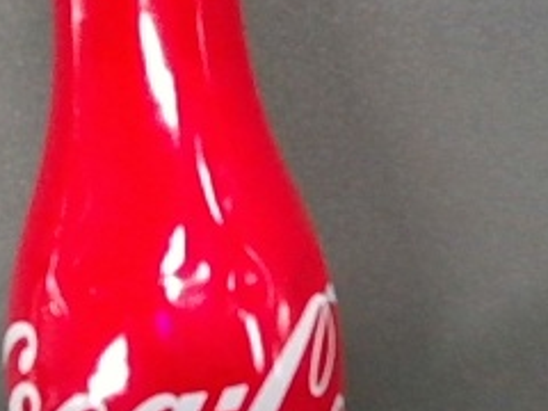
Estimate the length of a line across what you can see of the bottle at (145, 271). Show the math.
Physical size ≈ 4.3 cm
Edges: (15, 280), (323, 259)
Size in the image = sqrt((323 - 15)^2 + (280 - 259)^2) = 309 px
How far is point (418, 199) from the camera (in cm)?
15.7
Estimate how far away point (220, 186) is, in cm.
11.6
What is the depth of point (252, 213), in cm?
11.7
